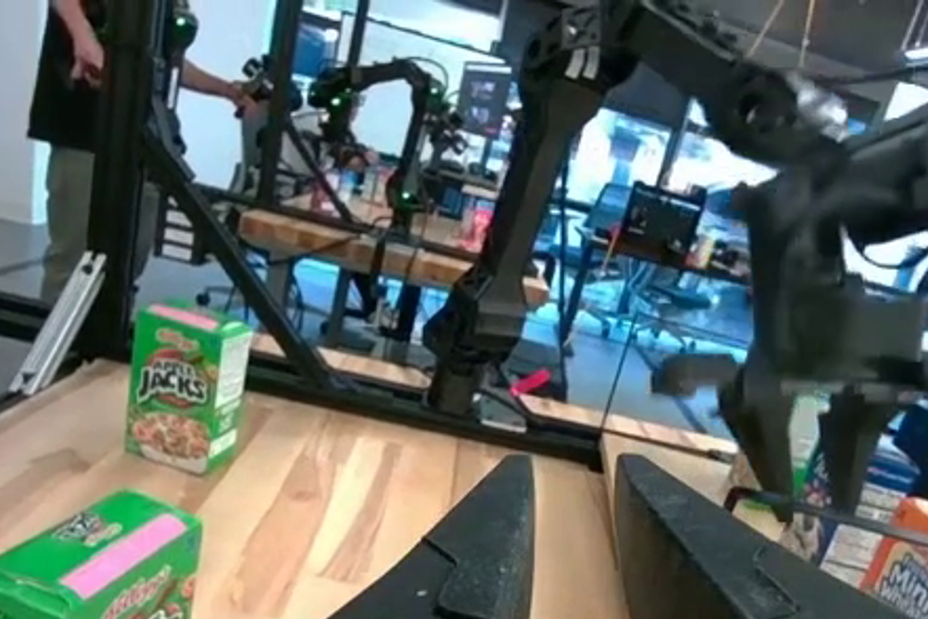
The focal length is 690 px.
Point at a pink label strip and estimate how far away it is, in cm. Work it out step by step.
Position in the image: (142, 544)
Endpoints: (71, 591), (177, 518)
Span in pixels = sqrt((177 - 71)^2 + (591 - 518)^2) = 129 px
True span ≈ 5.0 cm
Depth = focal length * true span / span in pixels = 690 * 5.0 / 129 = 26.7 cm
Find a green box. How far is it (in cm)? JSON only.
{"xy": [99, 575], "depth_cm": 24.3}
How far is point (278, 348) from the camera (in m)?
0.790
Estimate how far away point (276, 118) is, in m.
1.787
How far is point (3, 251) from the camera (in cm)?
317.6
